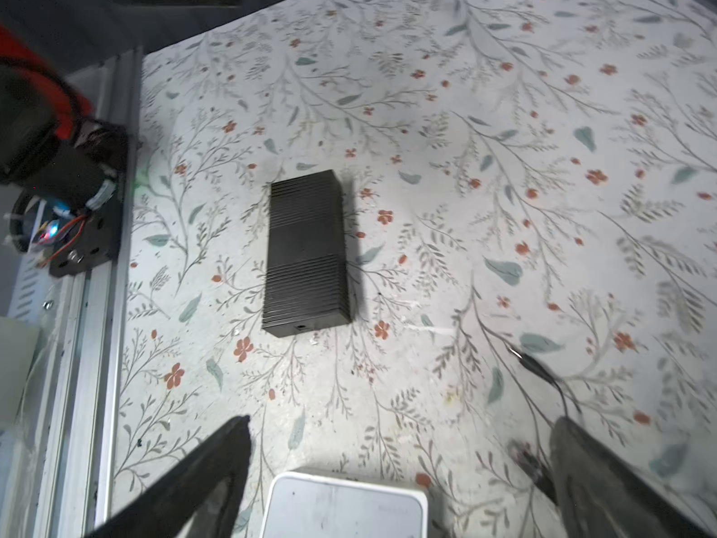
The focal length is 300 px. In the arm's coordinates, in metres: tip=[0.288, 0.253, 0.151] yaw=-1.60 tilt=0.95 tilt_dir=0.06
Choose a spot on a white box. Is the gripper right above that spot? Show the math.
White box: pixel (343, 504)
Spot straight below the gripper: (423, 430)
Gap right in the picture ≈ -0.050 m
Gap up in the picture ≈ -0.037 m
Picture right, in the arm's axes = (cos(yaw), sin(yaw)) = (cos(-1.60), sin(-1.60)) = (-0.029, -1.000)
Picture up, in the arm's axes = (-sin(yaw), cos(yaw)) = (1.000, -0.029)
Move = gap right × picture right + gap up × picture up = -0.050 × (-0.029, -1.000) + (-0.037) × (1.000, -0.029) = (-0.036, 0.051) m
New position = tip + move = (0.288, 0.253) + (-0.036, 0.051) = (0.252, 0.304) m
Length of the move = √((-0.036)² + 0.051²) = 0.062 m
Lined up (within 0.02 m)? 0.062 ≥ 0.02, so no
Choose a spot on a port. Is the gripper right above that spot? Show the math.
Port: pixel (301, 326)
Spot straight below the gripper: (423, 430)
Gap right in the picture ≈ -0.097 m
Gap up in the picture ≈ 0.072 m
Picture right, in the arm's axes = (cos(yaw), sin(yaw)) = (cos(-1.60), sin(-1.60)) = (-0.029, -1.000)
Picture up, in the arm's axes = (-sin(yaw), cos(yaw)) = (1.000, -0.029)
Move = gap right × picture right + gap up × picture up = -0.097 × (-0.029, -1.000) + 0.072 × (1.000, -0.029) = (0.075, 0.095) m
New position = tip + move = (0.288, 0.253) + (0.075, 0.095) = (0.363, 0.348) m
Length of the move = √(0.075² + 0.095²) = 0.121 m
Lined up (within 0.02 m)? 0.121 ≥ 0.02, so no
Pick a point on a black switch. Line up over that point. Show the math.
Black switch: pixel (307, 253)
Spot straight below the gripper: (423, 430)
Gap right in the picture ≈ -0.095 m
Gap up in the picture ≈ 0.129 m
Picture right, in the arm's axes = (cos(yaw), sin(yaw)) = (cos(-1.60), sin(-1.60)) = (-0.029, -1.000)
Picture up, in the arm's axes = (-sin(yaw), cos(yaw)) = (1.000, -0.029)
Move = gap right × picture right + gap up × picture up = -0.095 × (-0.029, -1.000) + 0.129 × (1.000, -0.029) = (0.132, 0.091) m
New position = tip + move = (0.288, 0.253) + (0.132, 0.091) = (0.420, 0.344) m
Length of the move = √(0.132² + 0.091²) = 0.160 m
Lined up already (within 0.02 m)? 0.160 ≥ 0.02, so no
